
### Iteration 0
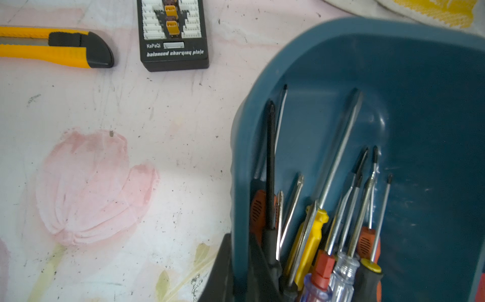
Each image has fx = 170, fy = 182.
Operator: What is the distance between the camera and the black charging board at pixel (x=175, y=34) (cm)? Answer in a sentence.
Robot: I'd estimate 18.1 cm.
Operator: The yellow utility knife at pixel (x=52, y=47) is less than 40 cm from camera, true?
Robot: Yes.

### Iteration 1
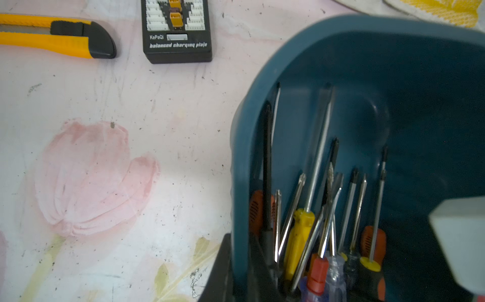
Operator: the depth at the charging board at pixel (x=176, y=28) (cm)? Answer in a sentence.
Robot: That's 18.0 cm.
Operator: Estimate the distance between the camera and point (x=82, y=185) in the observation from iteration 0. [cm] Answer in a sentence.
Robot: I'd say 17.1 cm.
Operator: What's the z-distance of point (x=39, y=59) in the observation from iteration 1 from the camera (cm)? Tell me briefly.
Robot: Close to 17.7 cm.
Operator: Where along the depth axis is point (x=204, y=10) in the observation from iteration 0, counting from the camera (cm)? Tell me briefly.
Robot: Close to 20.6 cm.
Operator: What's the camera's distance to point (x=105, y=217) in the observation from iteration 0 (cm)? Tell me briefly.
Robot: 17.0 cm, roughly.
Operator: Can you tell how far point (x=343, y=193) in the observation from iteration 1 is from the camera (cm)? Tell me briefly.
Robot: About 16.1 cm from the camera.
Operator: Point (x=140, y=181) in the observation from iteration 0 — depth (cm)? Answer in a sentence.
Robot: The depth is 17.7 cm.
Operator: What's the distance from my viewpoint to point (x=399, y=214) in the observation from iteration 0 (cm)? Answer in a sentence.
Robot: The depth is 15.0 cm.
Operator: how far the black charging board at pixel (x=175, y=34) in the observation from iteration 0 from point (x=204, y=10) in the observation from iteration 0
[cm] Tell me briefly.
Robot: Roughly 5.6 cm in a straight line.
